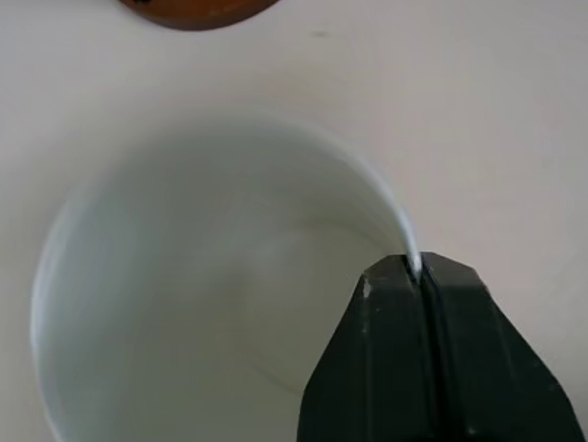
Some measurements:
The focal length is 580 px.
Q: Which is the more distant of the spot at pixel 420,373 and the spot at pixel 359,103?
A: The spot at pixel 359,103
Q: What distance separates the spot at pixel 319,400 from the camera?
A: Roughly 6.3 centimetres
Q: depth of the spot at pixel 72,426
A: Roughly 10.0 centimetres
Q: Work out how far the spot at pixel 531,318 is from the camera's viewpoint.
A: Roughly 17.1 centimetres
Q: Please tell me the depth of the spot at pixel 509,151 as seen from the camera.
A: Roughly 17.7 centimetres
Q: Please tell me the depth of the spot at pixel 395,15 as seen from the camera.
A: Roughly 19.4 centimetres
